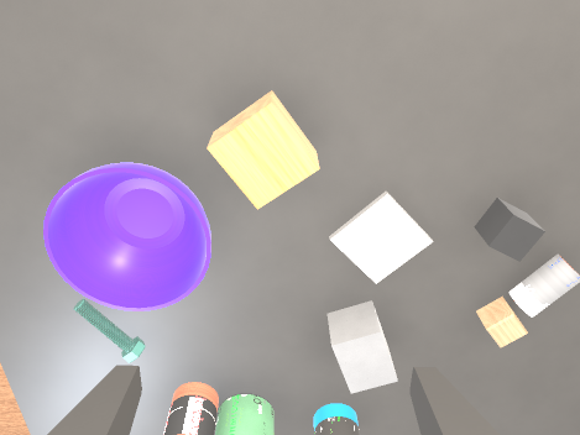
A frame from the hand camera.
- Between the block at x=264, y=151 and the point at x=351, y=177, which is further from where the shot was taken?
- the point at x=351, y=177
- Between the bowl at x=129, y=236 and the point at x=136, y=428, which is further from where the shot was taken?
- the point at x=136, y=428
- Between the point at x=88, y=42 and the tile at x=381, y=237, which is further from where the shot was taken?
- the tile at x=381, y=237
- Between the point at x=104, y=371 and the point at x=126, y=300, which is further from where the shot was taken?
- the point at x=104, y=371
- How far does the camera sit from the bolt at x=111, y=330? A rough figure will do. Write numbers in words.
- forty-one centimetres
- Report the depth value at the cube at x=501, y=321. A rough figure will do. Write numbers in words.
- forty centimetres
